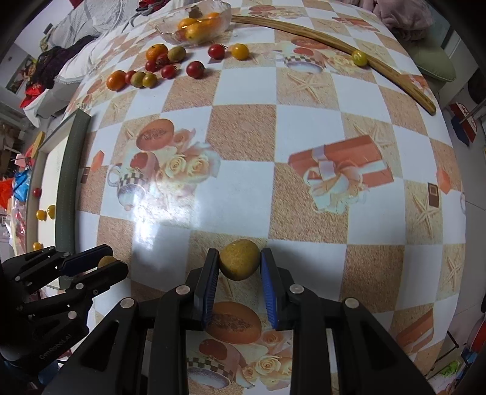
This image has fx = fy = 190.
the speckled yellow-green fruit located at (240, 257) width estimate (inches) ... 1.0
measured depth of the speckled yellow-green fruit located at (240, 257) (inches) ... 4.2
